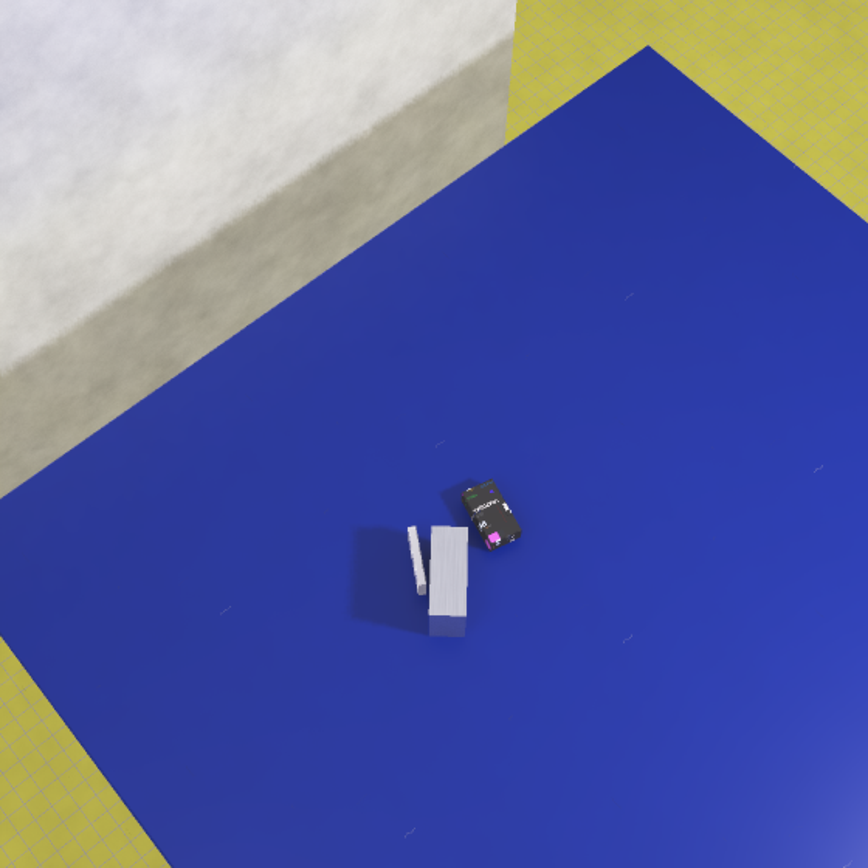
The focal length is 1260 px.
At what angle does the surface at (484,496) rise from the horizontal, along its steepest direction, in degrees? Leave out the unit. 0
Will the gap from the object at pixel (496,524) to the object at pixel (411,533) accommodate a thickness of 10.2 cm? No
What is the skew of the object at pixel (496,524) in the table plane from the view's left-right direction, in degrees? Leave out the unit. 63
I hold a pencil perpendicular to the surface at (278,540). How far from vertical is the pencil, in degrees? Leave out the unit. 0
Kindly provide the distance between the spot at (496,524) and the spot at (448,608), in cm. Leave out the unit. 9.9
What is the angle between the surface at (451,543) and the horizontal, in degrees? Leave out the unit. 0
